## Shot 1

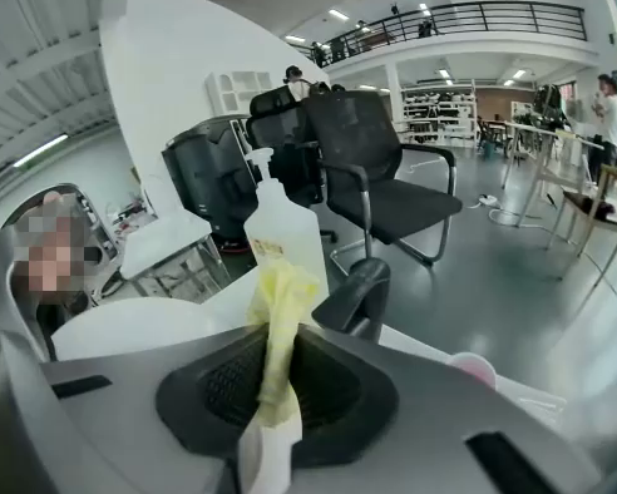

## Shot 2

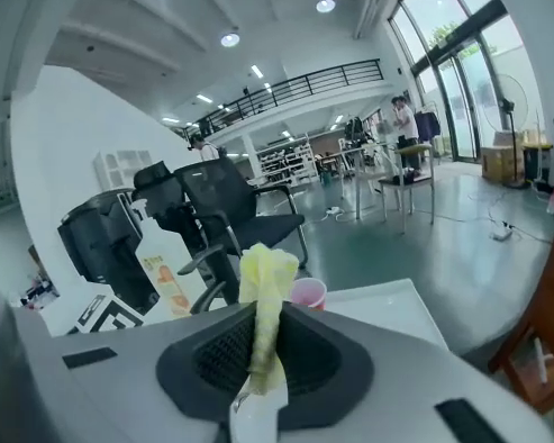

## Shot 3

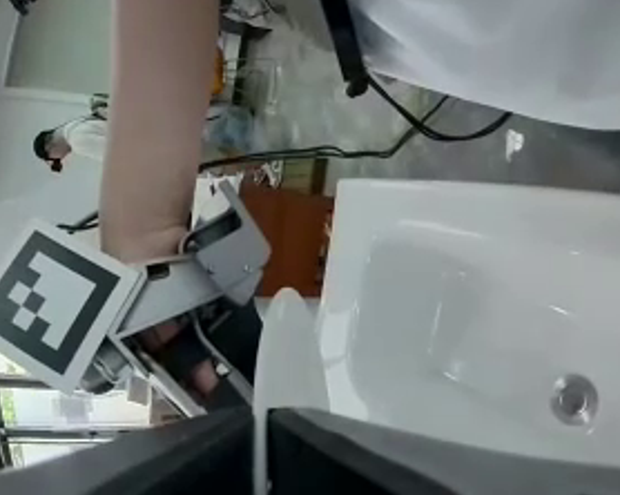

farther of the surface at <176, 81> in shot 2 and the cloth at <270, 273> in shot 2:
surface at <176, 81> in shot 2
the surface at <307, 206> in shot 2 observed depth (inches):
115
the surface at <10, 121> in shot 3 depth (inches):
94
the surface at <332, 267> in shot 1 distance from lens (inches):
47
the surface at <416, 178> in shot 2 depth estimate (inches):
46
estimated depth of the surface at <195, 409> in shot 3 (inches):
6
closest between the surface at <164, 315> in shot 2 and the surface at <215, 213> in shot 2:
surface at <164, 315> in shot 2
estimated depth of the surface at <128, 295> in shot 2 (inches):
40
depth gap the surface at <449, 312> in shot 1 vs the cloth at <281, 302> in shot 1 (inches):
27
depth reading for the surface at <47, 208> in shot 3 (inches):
108
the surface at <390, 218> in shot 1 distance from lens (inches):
28
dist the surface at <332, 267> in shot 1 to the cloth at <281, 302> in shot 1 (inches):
44
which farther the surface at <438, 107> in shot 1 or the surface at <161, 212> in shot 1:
surface at <438, 107> in shot 1
